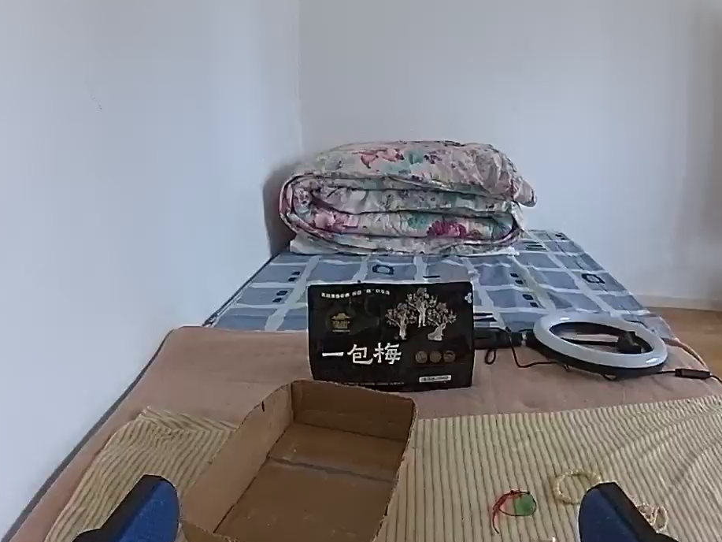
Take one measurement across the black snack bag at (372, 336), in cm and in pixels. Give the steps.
Physical size ~ 23.4 cm
Edges: (309, 337), (473, 335)
Apparent size = sqrt((473 - 309)**2 + (337 - 335)**2) = 164 px
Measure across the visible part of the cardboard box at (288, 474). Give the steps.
Physical size ~ 18.2 cm
Edges: (219, 452), (388, 506)
Apparent size = sqrt((388 - 219)**2 + (506 - 452)**2) = 177 px
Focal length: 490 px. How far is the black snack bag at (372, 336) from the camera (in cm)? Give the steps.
Distance from the camera = focal length * physical size / apparent size = 490 * 23.4 / 164 = 69.9 cm
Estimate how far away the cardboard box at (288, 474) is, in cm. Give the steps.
Distance from the camera = focal length * physical size / apparent size = 490 * 18.2 / 177 = 50.4 cm
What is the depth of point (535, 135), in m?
1.677
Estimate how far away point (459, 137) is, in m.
1.709
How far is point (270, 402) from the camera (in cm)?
55.9
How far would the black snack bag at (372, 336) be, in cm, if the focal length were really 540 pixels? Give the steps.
Distance from the camera = focal length * physical size / apparent size = 540 * 23.4 / 164 = 77.0 cm
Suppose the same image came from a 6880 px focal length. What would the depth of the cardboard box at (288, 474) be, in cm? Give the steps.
Distance from the camera = focal length * physical size / apparent size = 6880 * 18.2 / 177 = 707.4 cm
